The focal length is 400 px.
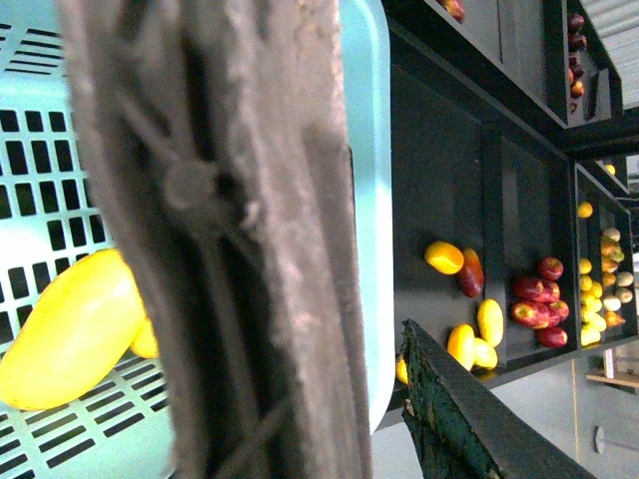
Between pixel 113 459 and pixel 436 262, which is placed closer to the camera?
pixel 113 459

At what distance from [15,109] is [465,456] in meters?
0.32

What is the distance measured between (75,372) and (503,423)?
247 millimetres

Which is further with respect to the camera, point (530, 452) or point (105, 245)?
point (105, 245)

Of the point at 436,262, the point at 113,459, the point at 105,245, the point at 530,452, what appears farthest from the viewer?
the point at 436,262

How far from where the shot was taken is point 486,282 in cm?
99.1

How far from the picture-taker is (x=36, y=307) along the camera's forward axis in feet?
0.78

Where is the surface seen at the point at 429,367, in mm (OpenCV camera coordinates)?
(23, 25, 81)

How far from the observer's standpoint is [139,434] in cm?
22.9

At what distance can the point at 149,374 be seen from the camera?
27.8 centimetres

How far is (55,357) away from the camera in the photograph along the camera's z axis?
22.8 centimetres

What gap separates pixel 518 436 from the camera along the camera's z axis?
6.3 centimetres

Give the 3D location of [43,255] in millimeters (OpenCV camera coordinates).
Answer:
(-187, 7, 268)

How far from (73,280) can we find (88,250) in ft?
0.17

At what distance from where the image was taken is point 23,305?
25.9 cm

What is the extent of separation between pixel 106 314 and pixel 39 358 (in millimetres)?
41

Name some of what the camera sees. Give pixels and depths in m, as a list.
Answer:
- smooth yellow mango [71, 334]: 0.231 m

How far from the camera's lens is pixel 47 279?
0.886 ft
